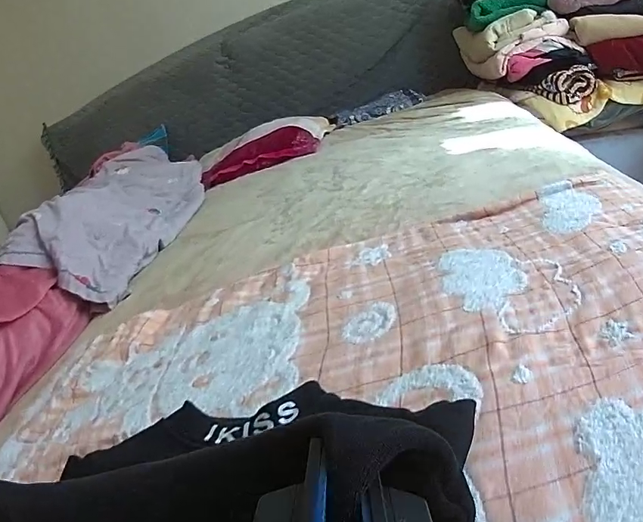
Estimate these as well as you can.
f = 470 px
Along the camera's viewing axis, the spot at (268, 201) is 1162 millimeters out.
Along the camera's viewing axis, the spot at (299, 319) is 547 millimeters out.
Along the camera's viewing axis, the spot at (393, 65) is 1862 millimeters out.
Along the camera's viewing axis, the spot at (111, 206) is 1190 millimeters out.
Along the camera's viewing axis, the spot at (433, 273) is 532 millimeters out.
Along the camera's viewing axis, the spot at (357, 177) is 1033 millimeters out.
